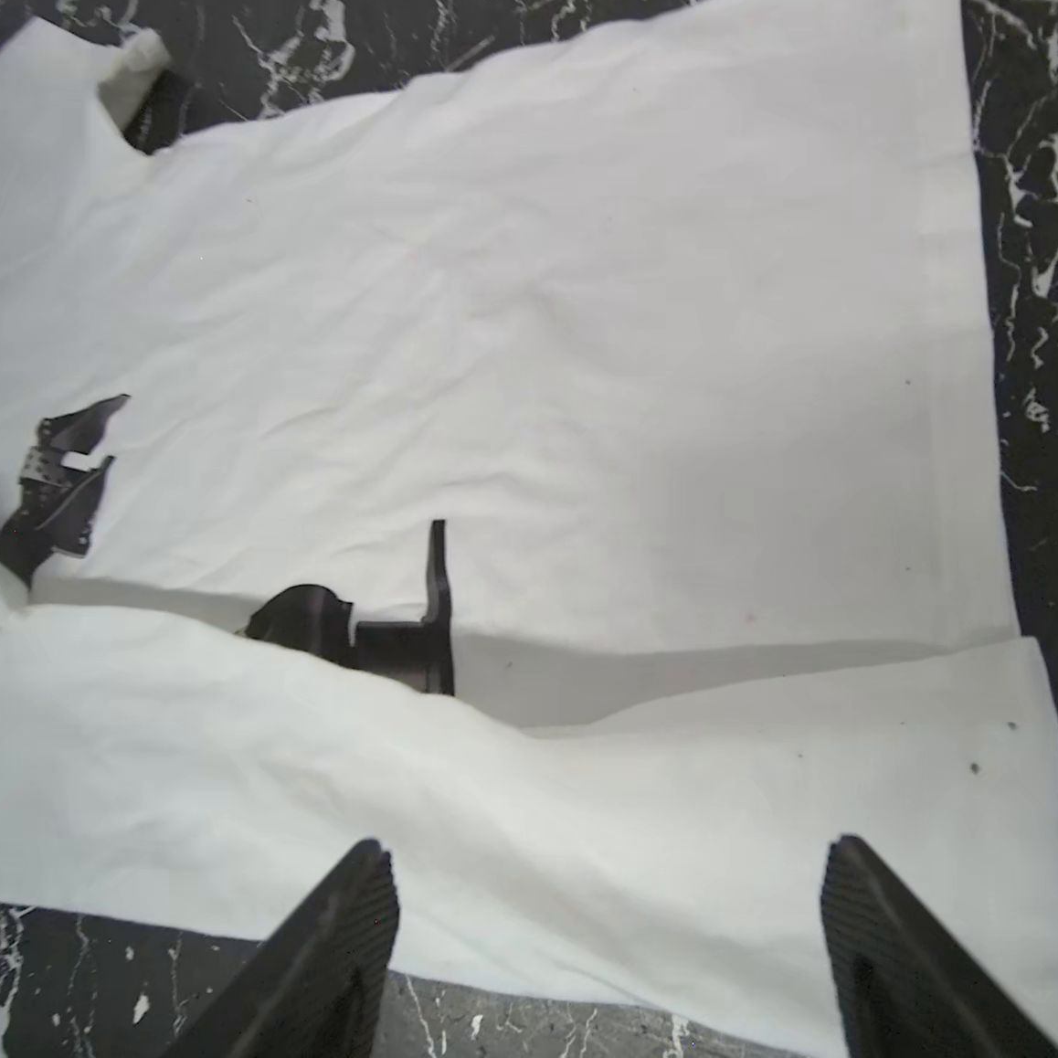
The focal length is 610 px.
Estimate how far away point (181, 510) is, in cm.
28.7
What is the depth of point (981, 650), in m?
0.20
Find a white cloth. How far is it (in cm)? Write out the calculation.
Location: (578, 298)
Endpoints: (425, 78), (425, 974)
Apparent span = 974 − 78 = 896 px
Real span ≈ 36.3 cm
Depth = focal length × real span / apparent span = 610 × 36.3 / 896 = 24.7 cm
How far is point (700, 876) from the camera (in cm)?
20.9
